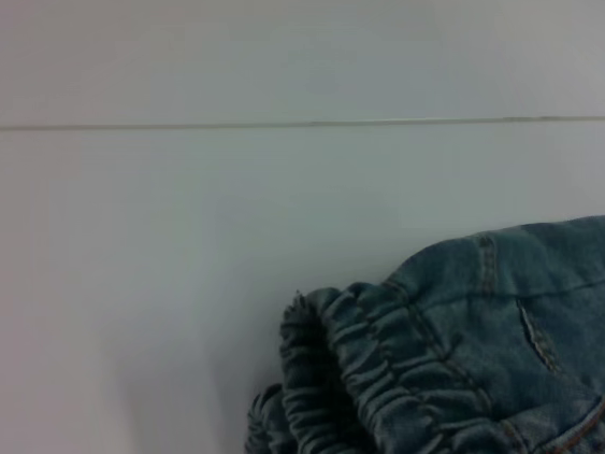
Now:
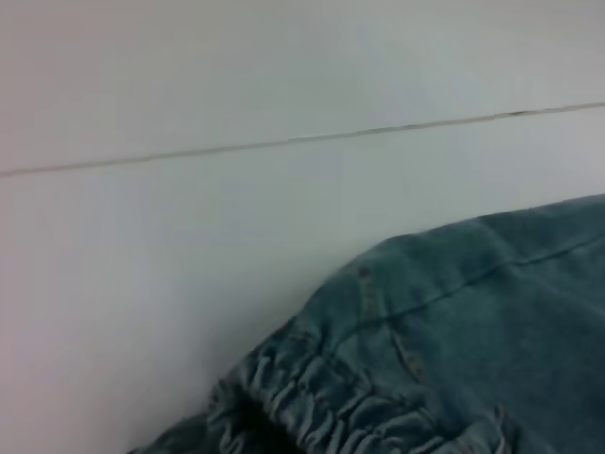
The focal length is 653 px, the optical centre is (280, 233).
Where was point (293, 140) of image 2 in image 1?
[416, 117]
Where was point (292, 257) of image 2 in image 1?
[415, 231]
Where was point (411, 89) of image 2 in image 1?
[537, 78]
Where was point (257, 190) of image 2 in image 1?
[379, 162]
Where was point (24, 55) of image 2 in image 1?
[155, 15]
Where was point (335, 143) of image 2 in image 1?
[459, 124]
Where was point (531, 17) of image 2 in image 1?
out of view
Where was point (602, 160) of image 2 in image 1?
out of view
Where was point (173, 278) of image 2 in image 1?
[296, 238]
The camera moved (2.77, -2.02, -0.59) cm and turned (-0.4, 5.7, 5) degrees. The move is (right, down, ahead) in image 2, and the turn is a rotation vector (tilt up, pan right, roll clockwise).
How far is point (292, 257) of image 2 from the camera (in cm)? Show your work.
Same point in image 1: (415, 231)
Lens distortion: small
With the camera's turn undone = (415, 231) rotated by (0.4, -5.7, -5) degrees = (348, 218)
Parallax in x = 348 - 292 = 56 px
Pixels from centre = 348 - 280 = 68 px
Depth = (focal length * move right - pixels from centre * move ahead) / parallax = (653 * 2.77 - 68 * (-0.59)) / 56 = (1808.81 - (-40.12)) / 56 = 1848.93 / 56 = 33.0 cm
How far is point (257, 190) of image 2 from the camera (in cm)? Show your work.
Same point in image 1: (379, 162)
Lens distortion: small
With the camera's turn undone = (379, 162) rotated by (0.4, -5.7, -5) degrees = (307, 153)
Parallax in x = 307 - 257 = 50 px
Pixels from centre = 307 - 280 = 27 px
Depth = (focal length * move right - pixels from centre * move ahead) / parallax = (653 * 2.77 - 27 * (-0.59)) / 50 = (1808.81 - (-15.93)) / 50 = 1824.74 / 50 = 36.5 cm
